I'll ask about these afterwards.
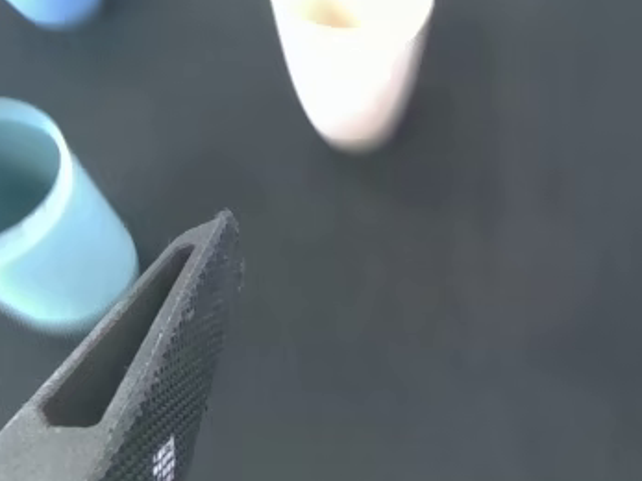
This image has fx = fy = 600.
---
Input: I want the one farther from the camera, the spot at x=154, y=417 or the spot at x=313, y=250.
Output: the spot at x=313, y=250
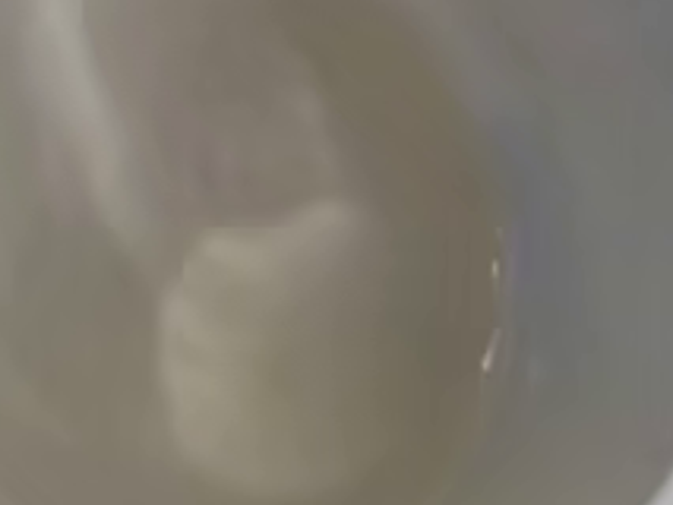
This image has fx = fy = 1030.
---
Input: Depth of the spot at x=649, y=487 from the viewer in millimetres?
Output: 79 mm
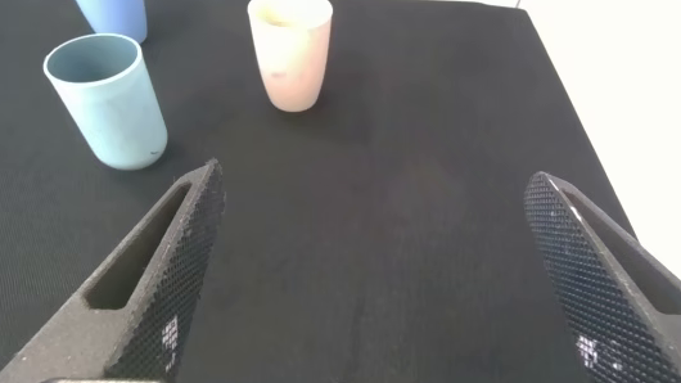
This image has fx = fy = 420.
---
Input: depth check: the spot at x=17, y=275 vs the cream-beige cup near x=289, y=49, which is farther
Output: the cream-beige cup near x=289, y=49
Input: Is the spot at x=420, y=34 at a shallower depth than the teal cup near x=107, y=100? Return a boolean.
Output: false
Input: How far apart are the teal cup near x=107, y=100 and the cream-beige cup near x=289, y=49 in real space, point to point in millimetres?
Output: 160 mm
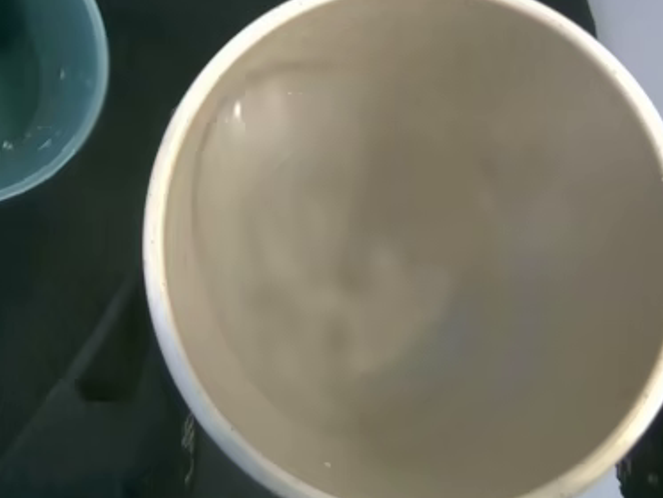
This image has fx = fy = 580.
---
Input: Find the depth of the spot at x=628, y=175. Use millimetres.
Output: 83 mm
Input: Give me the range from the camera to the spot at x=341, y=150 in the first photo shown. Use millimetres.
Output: 379 mm
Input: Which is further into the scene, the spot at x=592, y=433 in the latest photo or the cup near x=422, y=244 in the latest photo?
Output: the cup near x=422, y=244 in the latest photo
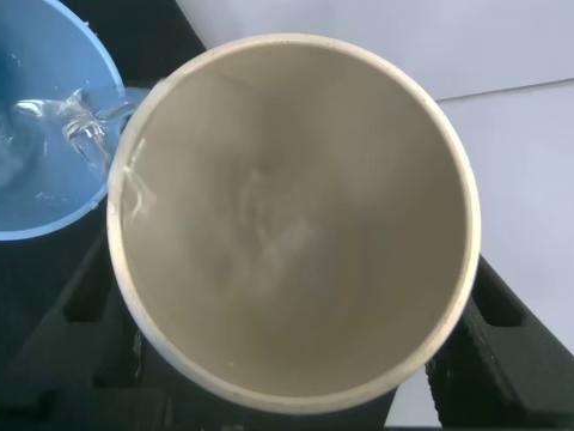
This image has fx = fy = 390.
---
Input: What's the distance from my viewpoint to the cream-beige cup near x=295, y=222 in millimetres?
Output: 120 mm
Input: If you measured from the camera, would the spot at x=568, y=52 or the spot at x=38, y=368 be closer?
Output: the spot at x=38, y=368
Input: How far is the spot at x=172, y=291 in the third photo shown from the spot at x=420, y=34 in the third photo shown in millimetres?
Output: 567 mm
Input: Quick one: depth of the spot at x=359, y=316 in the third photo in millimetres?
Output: 304 mm
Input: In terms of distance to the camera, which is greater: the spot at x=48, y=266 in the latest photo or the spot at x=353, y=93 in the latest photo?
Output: the spot at x=48, y=266 in the latest photo
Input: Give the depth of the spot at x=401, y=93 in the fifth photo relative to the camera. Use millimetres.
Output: 87 mm
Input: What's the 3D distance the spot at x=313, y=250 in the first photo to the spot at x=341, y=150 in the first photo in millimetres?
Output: 71 mm
